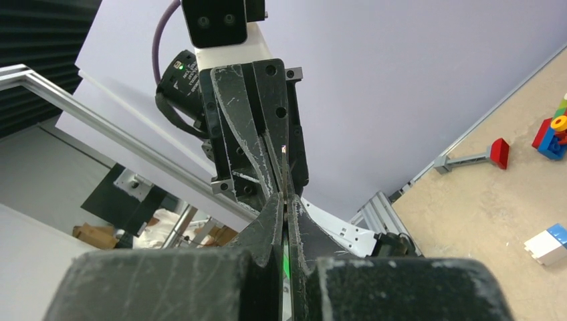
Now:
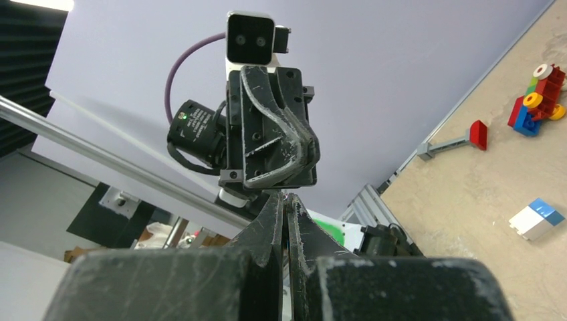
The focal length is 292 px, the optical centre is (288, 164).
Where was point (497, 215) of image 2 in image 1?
[512, 236]
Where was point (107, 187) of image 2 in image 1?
[122, 168]
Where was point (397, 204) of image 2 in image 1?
[408, 215]
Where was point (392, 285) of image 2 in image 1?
on the gripper
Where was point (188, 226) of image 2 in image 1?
[197, 214]
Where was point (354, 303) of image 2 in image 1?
on the gripper
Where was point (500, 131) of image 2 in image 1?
[523, 151]
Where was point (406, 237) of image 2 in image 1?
[415, 248]
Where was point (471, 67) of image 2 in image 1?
[498, 84]
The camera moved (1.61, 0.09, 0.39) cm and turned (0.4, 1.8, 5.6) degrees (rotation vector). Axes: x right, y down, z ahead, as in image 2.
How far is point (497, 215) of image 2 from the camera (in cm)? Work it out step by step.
Match in image 1: (512, 236)
Lens distortion: small
With the camera's turn undone = (512, 236) rotated by (-0.4, -1.8, -5.6) degrees = (504, 215)
Parallax in x = 504 - 497 = 7 px, too small to triangulate
Depth by eye ~ 53.5 cm
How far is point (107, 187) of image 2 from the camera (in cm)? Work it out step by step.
Match in image 1: (122, 168)
Lens distortion: small
With the camera's turn undone = (122, 168) rotated by (-0.4, -1.8, -5.6) degrees = (111, 187)
Parallax in x = 111 - 107 = 4 px, too small to triangulate
Depth by eye ~ 105.2 cm
